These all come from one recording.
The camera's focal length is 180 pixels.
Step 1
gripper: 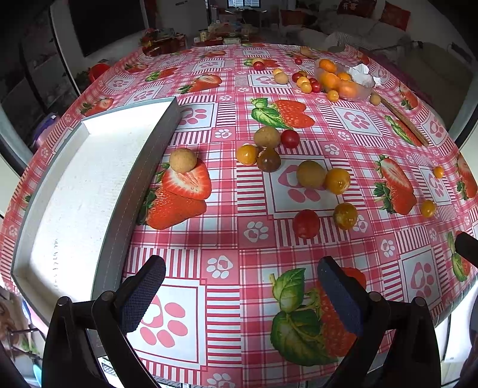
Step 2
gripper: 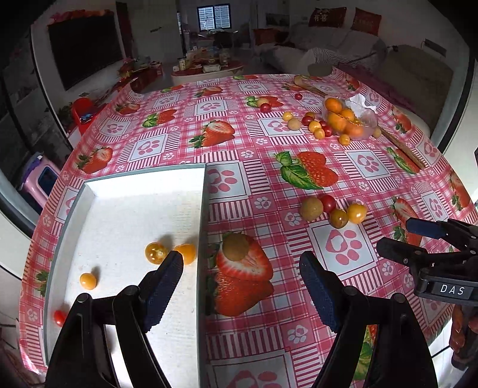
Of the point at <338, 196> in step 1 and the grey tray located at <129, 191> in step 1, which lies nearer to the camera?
the grey tray located at <129, 191> in step 1
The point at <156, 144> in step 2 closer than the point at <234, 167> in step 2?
no
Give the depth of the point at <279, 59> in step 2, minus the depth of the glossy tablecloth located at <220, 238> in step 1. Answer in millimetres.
1562 mm
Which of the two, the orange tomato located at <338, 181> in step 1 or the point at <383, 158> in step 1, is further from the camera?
the point at <383, 158> in step 1
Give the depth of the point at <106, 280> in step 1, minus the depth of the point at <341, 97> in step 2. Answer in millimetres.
-335 mm
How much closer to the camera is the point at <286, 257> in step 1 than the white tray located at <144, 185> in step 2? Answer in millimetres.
92 mm
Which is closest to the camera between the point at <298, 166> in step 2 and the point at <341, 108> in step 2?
the point at <298, 166> in step 2
